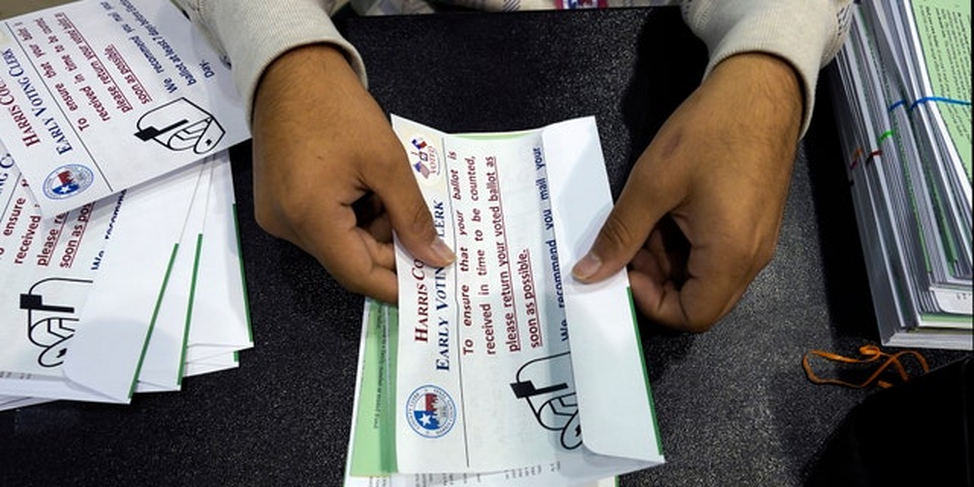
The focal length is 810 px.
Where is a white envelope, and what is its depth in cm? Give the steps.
Location: (137, 282)
Endpoints: (92, 388), (186, 166)
Apparent size = sqrt((186 - 92)^2 + (388 - 166)^2) = 241 px
Actual size ≈ 16.6 cm
Depth = focal length * actual size / apparent size = 810 * 16.6 / 241 = 55.8 cm
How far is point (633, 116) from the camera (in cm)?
62.5
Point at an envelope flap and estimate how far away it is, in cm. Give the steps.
Location: (598, 303)
Endpoints: (565, 124), (626, 455)
Apparent size = sqrt((626 - 565)^2 + (455 - 124)^2) = 337 px
Actual size ≈ 21.7 cm
Depth = focal length * actual size / apparent size = 810 * 21.7 / 337 = 52.2 cm
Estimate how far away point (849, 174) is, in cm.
60.8
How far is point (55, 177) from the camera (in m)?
0.58
